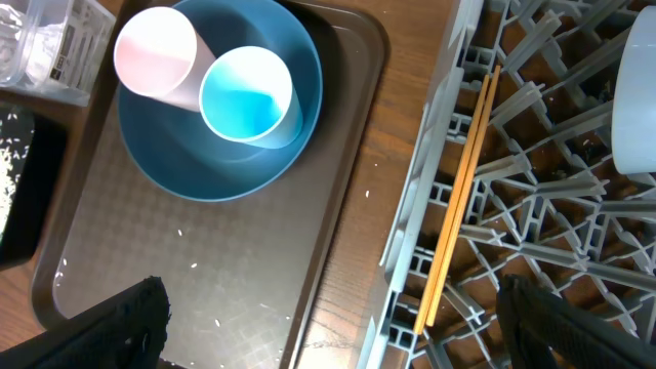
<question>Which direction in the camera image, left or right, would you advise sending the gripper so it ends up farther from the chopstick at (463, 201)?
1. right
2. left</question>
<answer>2</answer>
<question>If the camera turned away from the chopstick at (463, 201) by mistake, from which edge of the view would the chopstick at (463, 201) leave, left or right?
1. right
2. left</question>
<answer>1</answer>
